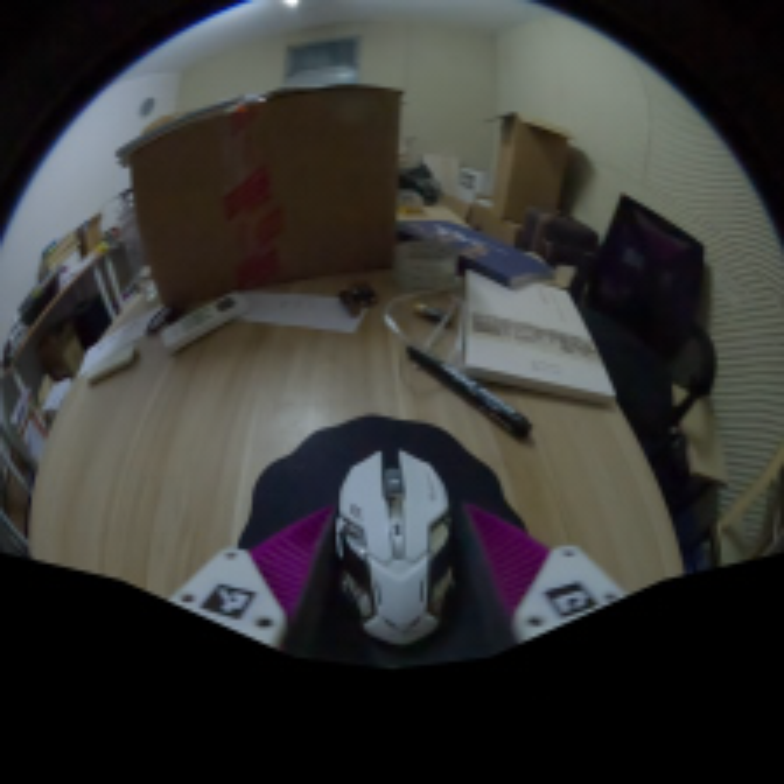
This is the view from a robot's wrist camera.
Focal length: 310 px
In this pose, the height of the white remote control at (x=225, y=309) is 0.7 inches.
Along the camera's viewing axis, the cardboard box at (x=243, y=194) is 12.6 inches out.
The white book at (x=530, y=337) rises 0.7 inches from the work surface.
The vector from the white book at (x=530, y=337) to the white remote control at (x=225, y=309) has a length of 15.3 inches.
